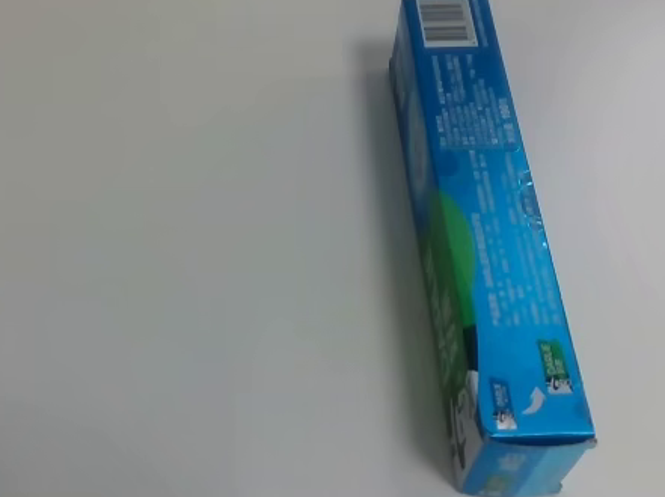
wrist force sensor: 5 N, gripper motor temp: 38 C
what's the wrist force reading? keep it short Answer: 5 N
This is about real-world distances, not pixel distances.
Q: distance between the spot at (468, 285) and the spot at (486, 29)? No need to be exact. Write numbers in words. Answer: Fourteen centimetres
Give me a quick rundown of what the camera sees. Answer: A single blue package with a green patch, a barcode and small printed text lies on a plain pale surface. It's on the right side of the view and runs off the top edge or close to it. The rest of the surface is empty.
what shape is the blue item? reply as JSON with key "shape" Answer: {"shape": "long rectangular box"}
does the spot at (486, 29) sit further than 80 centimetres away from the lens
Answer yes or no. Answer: No
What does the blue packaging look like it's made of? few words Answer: Thin printed cardboard
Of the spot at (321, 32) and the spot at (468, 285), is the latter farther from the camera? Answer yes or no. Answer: No
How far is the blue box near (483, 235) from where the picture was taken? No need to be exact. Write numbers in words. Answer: Thirty-eight centimetres
